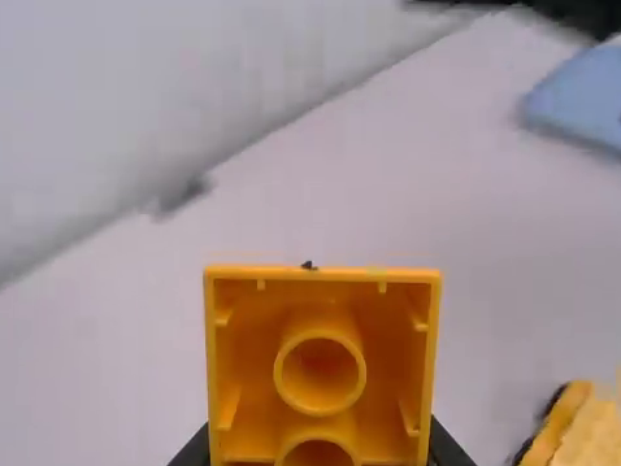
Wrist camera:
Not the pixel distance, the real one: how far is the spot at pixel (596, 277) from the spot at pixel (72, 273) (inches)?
17.1 in
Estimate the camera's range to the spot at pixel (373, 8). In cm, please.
64.0 cm
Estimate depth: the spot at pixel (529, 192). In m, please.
0.495 m
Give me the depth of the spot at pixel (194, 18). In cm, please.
46.3 cm
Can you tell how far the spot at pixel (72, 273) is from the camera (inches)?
16.5 in
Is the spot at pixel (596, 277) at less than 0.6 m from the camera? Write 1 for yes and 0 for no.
1
